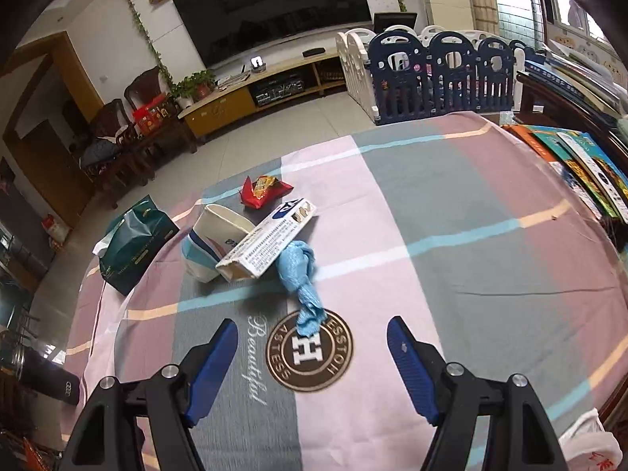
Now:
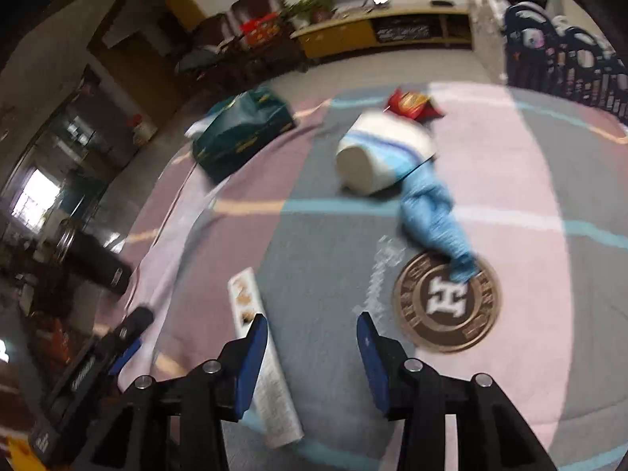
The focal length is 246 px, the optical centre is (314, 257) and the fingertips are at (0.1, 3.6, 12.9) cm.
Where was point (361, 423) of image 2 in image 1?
[275, 458]
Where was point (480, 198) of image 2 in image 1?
[326, 257]
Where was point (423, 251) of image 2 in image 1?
[283, 318]
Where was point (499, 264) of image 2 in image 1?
[349, 308]
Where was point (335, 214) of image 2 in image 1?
[214, 305]
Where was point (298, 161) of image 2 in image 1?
[180, 265]
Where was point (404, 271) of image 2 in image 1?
[270, 337]
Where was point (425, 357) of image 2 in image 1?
[302, 397]
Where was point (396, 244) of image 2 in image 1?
[260, 319]
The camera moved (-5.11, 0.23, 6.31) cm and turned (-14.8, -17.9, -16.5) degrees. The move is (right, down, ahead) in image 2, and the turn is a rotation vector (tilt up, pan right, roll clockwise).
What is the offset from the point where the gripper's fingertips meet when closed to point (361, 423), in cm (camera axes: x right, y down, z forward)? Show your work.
Match in image 1: (275, 458)
Lens distortion: too large to triangulate
Estimated depth ≈ 14.0 cm
Right of the camera ≈ 3.2 cm
Down from the camera ≈ 11.5 cm
From the fingertips = (right, down, depth) - fingertips = (3.2, 11.5, 14.0) - (0.1, 3.6, 12.9) = (3.1, 7.9, 1.1) cm
If I closed now, would that point be between the fingertips? no
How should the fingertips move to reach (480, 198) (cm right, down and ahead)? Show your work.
Match in image 1: (326, 257)
Lens distortion: too large to triangulate
Estimated depth ≈ 18.0 cm
Right of the camera ≈ 14.9 cm
Down from the camera ≈ -5.3 cm
From the fingertips = (right, down, depth) - fingertips = (14.9, -5.3, 18.0) - (0.1, 3.6, 12.9) = (14.8, -8.9, 5.1) cm
If I closed now, would that point be between the fingertips? no
